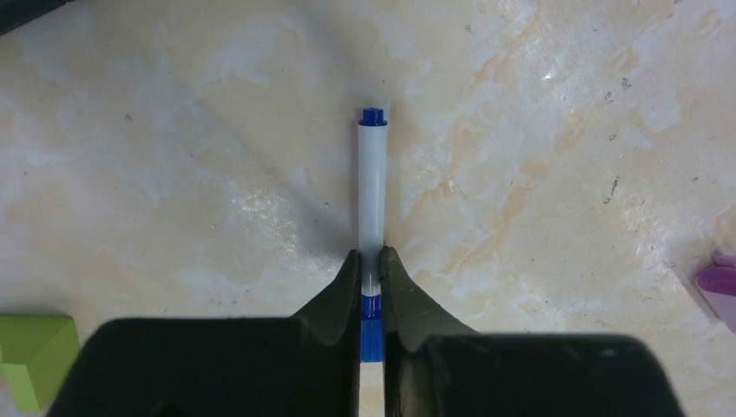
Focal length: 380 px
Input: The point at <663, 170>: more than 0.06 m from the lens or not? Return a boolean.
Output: True
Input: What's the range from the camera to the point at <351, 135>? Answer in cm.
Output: Maybe 13.3 cm.
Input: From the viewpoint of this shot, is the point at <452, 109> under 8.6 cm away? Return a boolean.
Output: False
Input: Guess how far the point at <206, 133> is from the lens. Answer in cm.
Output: The depth is 12.9 cm.
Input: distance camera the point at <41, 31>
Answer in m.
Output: 0.113 m from the camera.
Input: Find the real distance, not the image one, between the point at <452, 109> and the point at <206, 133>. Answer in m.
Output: ~0.086 m
